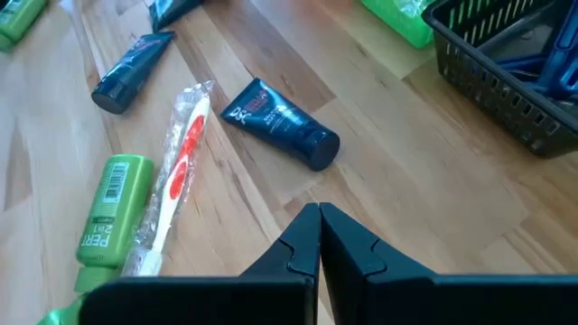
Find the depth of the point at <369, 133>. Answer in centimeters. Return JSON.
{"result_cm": 20.4}
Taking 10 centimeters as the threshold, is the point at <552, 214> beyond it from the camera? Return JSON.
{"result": true}
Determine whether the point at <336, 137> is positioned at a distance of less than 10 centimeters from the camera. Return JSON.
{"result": false}
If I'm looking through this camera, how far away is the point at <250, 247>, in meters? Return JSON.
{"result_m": 0.193}
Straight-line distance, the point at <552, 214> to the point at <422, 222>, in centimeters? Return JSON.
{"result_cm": 6.6}
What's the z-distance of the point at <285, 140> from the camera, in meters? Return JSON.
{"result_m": 0.192}
